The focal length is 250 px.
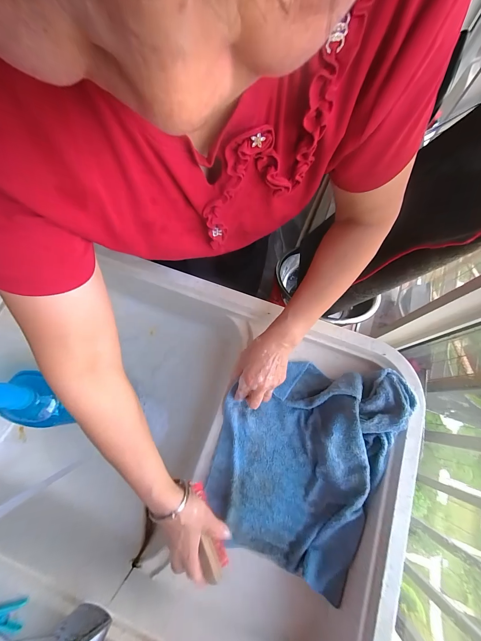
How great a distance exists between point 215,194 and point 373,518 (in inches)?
19.89

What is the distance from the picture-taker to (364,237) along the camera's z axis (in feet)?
1.070

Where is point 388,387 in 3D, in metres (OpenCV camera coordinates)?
(0.238, 0.108, 0.410)

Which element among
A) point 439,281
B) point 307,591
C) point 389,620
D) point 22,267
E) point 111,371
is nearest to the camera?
point 22,267

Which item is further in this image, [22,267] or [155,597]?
[155,597]

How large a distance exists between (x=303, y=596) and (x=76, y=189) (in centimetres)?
67.0

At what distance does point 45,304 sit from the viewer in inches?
8.86

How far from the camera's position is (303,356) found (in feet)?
1.546

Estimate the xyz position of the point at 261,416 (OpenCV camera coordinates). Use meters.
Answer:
(0.038, 0.173, 0.460)

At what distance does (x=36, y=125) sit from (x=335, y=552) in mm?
622

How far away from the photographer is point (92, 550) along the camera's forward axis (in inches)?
16.60

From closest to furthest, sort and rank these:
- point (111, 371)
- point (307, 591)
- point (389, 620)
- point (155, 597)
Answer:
point (111, 371)
point (389, 620)
point (155, 597)
point (307, 591)

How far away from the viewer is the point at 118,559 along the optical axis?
435 millimetres

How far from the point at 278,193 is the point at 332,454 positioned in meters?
0.396

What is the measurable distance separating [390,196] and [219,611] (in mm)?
692

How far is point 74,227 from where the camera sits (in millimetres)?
206

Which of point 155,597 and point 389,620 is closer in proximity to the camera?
point 389,620

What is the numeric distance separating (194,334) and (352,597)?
0.544 meters

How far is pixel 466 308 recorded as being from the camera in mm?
479

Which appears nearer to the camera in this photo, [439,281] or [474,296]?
[474,296]

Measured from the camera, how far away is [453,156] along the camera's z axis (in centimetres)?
52.8

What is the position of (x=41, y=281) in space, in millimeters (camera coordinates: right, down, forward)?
(-164, -32, 210)

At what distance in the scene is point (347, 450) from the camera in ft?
1.343
